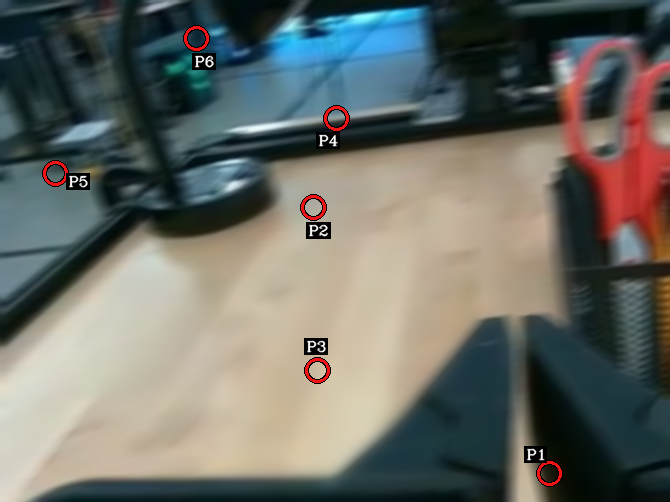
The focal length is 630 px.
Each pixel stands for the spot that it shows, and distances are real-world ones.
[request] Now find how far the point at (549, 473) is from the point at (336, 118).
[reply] 31.6 inches
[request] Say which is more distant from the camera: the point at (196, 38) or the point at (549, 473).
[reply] The point at (196, 38)
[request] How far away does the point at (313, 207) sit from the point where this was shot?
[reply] 24.7 inches
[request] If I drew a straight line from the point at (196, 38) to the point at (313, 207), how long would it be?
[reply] 219.0 inches
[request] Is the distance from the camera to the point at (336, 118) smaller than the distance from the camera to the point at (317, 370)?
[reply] No
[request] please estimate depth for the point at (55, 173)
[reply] 179.0 inches
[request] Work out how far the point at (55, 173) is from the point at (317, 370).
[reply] 179.8 inches
